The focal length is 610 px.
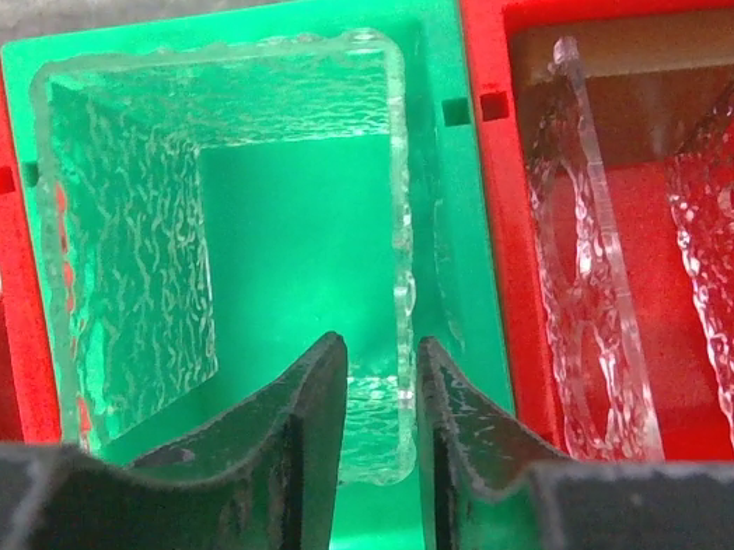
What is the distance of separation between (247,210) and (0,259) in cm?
8.9

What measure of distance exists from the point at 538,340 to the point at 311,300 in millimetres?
105

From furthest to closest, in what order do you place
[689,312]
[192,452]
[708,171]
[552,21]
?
[689,312] → [708,171] → [552,21] → [192,452]

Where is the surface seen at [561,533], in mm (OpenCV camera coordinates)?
(10, 14, 31)

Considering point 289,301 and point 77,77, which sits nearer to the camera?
point 77,77

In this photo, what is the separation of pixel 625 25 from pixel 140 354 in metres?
0.169

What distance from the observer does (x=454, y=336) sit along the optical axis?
0.164 meters

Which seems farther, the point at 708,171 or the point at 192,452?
the point at 708,171

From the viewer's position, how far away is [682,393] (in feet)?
0.723

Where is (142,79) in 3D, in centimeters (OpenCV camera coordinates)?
(-5.9, -5.1, 16.2)

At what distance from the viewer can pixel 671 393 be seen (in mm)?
221

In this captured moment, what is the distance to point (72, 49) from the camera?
162 millimetres

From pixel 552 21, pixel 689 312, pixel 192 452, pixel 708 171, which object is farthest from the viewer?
pixel 689 312

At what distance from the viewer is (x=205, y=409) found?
0.766 ft

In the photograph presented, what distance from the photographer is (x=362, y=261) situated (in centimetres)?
23.4

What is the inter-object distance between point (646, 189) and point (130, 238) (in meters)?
0.181

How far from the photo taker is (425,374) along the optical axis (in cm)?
11.5

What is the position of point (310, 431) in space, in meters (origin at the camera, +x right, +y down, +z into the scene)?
(-0.008, 0.022, 0.086)

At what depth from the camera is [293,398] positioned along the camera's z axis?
0.323 feet

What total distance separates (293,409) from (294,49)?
0.091 m

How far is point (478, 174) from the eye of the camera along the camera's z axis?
15.6 cm

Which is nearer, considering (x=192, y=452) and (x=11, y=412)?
(x=192, y=452)

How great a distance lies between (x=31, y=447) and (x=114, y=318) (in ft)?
0.498
